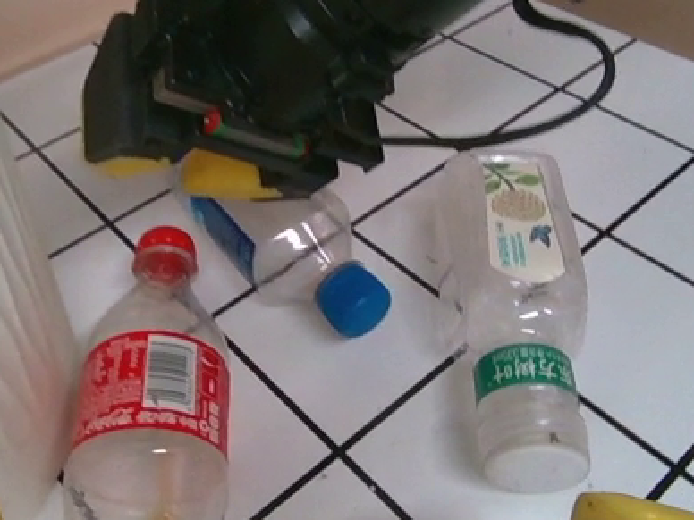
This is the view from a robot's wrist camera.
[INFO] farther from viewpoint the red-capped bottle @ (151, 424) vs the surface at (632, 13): the surface at (632, 13)
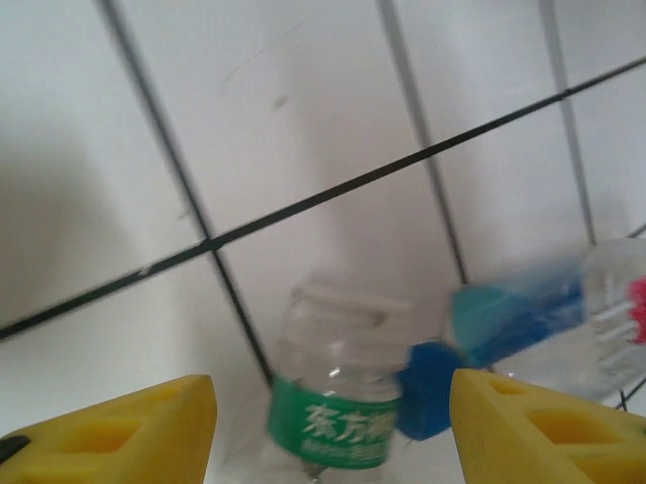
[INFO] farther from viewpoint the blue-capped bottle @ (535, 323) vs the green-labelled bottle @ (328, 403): the blue-capped bottle
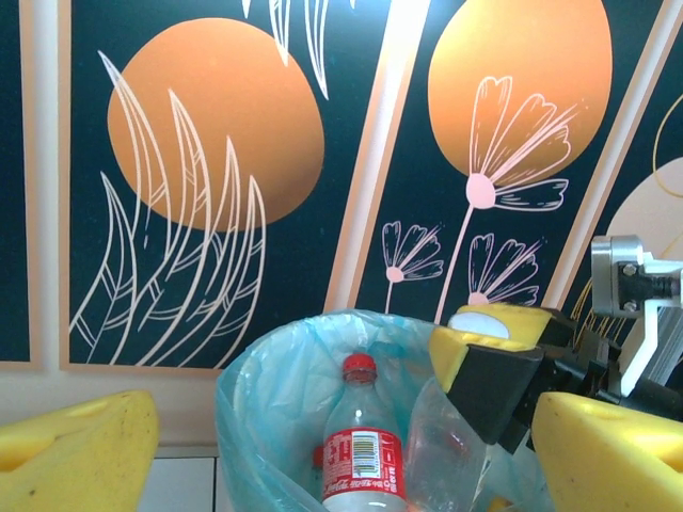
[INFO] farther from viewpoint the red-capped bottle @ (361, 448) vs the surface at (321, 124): the surface at (321, 124)
